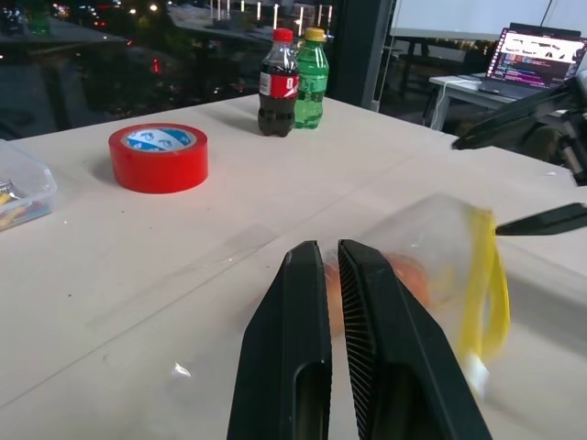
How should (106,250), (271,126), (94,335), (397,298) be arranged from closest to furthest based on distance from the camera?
(397,298) < (94,335) < (106,250) < (271,126)

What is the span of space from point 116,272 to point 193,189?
154mm

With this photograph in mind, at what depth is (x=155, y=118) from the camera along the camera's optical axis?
1.983 ft

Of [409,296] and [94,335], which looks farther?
[94,335]

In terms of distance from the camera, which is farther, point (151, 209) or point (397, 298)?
point (151, 209)

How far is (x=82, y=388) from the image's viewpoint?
0.665ft

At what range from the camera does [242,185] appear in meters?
0.43

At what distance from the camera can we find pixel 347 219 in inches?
15.25

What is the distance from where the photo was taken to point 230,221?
1.195 feet

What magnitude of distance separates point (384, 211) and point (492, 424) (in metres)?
0.24

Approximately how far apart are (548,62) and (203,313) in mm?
1646

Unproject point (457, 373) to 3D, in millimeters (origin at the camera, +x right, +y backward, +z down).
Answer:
(27, -61, 25)

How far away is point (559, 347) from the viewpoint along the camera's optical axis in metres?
0.26

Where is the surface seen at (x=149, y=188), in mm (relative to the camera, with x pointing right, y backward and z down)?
(-158, -393, -38)

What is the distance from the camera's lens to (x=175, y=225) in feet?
1.15

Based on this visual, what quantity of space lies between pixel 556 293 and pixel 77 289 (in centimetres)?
38.9

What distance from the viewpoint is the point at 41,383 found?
0.665ft

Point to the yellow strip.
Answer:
[485, 284]
